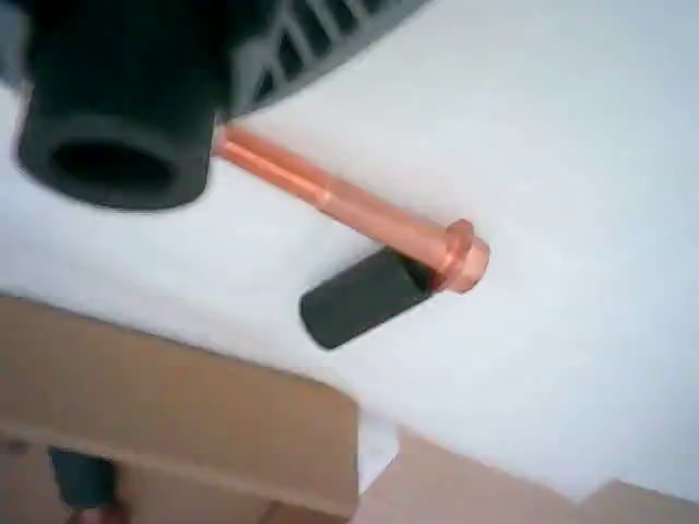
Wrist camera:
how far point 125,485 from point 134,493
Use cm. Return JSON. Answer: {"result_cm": 0.5}
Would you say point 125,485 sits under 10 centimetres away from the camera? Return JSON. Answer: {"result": false}
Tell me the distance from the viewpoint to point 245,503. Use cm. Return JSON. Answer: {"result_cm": 20.6}
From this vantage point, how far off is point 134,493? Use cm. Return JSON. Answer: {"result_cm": 20.3}
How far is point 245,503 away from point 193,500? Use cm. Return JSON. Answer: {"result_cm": 2.1}
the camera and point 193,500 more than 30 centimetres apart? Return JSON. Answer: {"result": false}
